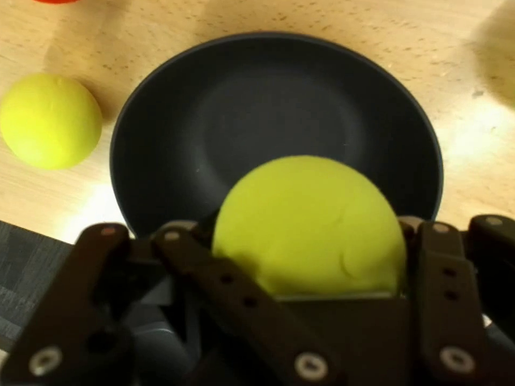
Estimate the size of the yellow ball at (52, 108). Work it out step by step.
Actual size ~ 5.8 cm
Endpoints: (41, 167), (59, 76)
Apparent size = sqrt((59 - 41)**2 + (167 - 76)**2) = 93 px
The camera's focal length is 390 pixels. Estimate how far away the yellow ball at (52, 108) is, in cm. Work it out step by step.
Depth = focal length * actual size / apparent size = 390 * 5.8 / 93 = 24.3 cm
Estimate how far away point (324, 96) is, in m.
0.238
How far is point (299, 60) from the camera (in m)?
0.220
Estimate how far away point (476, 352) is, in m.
0.069
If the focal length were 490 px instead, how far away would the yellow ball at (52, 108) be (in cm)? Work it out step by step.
Depth = focal length * actual size / apparent size = 490 * 5.8 / 93 = 30.6 cm
